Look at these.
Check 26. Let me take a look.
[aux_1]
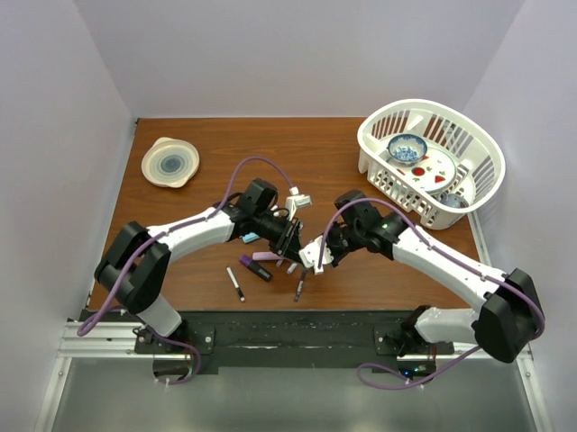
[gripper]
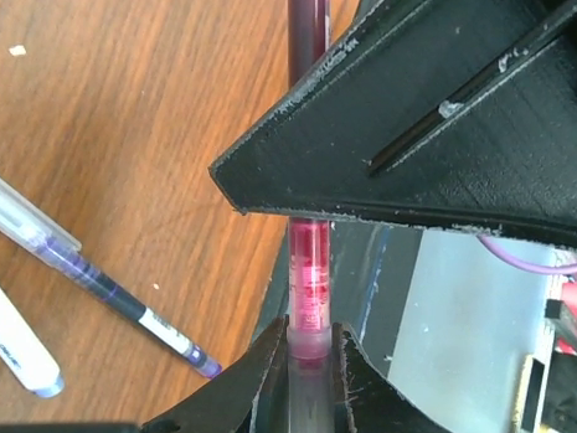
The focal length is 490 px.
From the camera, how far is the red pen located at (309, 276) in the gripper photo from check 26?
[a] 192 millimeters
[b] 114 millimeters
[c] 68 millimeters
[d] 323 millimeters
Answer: [b]
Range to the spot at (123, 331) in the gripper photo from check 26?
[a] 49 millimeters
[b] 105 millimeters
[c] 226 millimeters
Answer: [c]
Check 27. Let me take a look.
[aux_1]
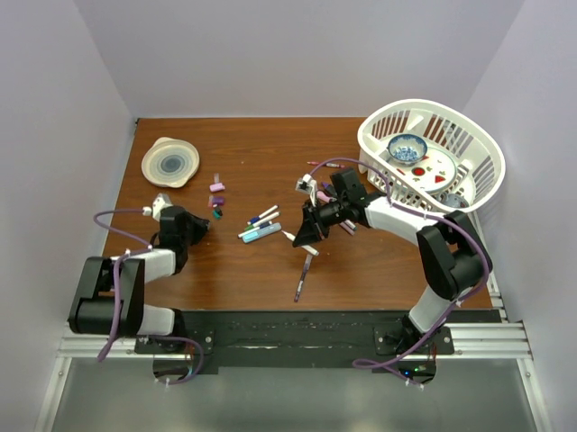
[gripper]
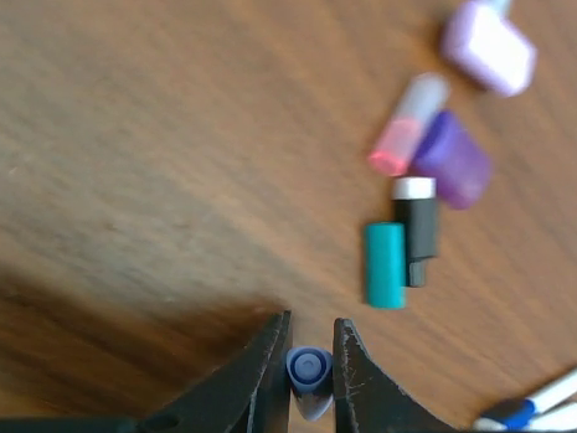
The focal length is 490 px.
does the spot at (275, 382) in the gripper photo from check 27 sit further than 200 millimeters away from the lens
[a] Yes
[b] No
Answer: [b]
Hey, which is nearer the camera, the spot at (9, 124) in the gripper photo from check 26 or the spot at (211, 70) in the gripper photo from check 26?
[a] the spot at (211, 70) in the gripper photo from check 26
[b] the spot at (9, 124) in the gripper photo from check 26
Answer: [b]
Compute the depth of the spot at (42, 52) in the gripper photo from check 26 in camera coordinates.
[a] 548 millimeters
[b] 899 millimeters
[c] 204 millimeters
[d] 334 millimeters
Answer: [c]
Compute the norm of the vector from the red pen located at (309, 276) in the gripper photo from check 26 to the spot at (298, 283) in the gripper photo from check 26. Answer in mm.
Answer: 3 millimeters
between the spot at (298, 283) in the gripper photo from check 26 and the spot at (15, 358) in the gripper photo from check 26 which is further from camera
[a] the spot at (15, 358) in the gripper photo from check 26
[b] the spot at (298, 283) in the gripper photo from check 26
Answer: [a]
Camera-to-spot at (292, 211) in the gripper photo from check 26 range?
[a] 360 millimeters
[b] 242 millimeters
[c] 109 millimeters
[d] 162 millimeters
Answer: [c]
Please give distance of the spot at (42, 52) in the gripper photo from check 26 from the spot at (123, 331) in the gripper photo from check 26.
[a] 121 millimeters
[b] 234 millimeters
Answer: [a]
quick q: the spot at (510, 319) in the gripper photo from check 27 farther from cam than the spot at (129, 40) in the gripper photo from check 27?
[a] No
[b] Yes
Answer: [b]
